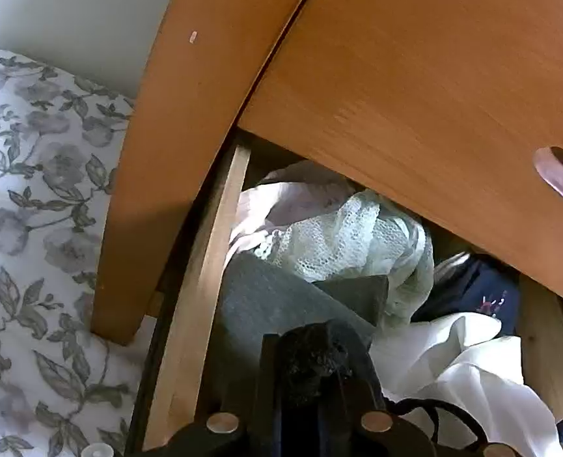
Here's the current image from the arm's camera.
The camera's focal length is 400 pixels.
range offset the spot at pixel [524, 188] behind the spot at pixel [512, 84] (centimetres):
4.2
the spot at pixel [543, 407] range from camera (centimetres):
21.4
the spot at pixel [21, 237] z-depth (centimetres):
35.5
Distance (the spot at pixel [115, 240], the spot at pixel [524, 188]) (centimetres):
24.3
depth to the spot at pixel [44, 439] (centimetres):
26.1
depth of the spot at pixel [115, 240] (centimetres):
23.6
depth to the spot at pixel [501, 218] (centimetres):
20.5
